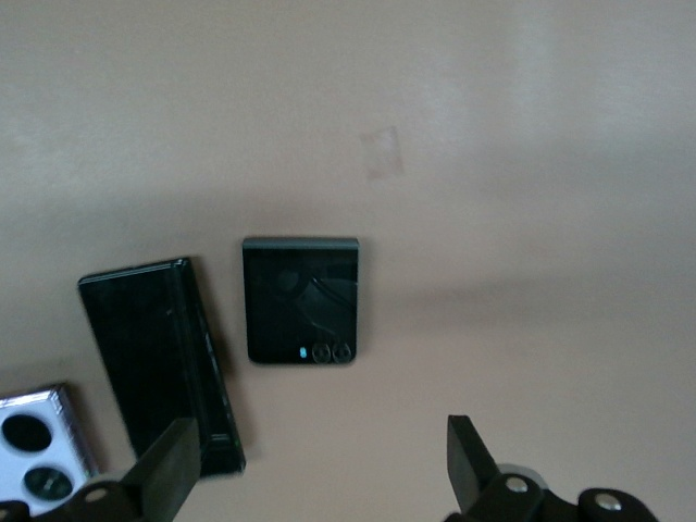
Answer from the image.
To grasp the squarish black phone near (301, 301), what opening width is needed? Round it. Best guess: 7 centimeters.
Can you tell how far the lavender-white phone near (38, 446) is from the camera? Round it. Estimated at 28 centimeters.
What distance is there between the lavender-white phone near (38, 446) and the long black phone near (158, 364)? Round it. Roughly 10 centimeters in a straight line.
